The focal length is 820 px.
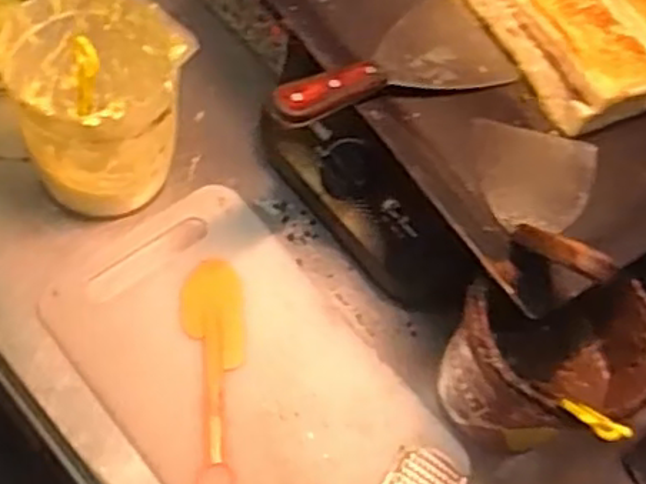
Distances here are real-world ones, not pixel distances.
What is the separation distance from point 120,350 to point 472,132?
1.025ft

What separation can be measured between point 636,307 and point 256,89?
0.383 m

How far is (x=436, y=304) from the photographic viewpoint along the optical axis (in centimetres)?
67.8

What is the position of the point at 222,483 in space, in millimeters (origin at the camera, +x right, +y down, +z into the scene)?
(-75, 179, 590)

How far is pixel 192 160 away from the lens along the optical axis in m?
0.726

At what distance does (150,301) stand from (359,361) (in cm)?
17.5

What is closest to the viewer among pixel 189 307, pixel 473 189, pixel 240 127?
pixel 473 189

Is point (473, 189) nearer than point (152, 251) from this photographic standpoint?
Yes

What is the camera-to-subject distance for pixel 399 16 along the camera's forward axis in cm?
63.7

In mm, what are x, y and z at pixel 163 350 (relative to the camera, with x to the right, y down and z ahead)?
(-126, 86, 631)

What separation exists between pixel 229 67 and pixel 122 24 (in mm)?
160

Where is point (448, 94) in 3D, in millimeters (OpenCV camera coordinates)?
(90, -107, 622)

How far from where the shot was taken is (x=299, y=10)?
650mm

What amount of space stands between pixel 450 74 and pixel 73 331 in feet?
1.144

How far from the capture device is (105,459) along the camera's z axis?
582 mm

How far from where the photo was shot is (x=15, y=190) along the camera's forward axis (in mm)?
680

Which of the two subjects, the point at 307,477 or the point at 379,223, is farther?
the point at 379,223

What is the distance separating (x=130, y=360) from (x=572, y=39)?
40.4 cm

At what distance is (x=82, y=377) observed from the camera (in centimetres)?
61.4

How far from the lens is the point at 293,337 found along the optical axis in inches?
25.75

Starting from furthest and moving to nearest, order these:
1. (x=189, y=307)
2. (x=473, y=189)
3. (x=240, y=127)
1. (x=240, y=127)
2. (x=189, y=307)
3. (x=473, y=189)

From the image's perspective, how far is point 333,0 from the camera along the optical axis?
647 mm

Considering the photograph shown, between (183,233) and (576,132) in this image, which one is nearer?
(576,132)
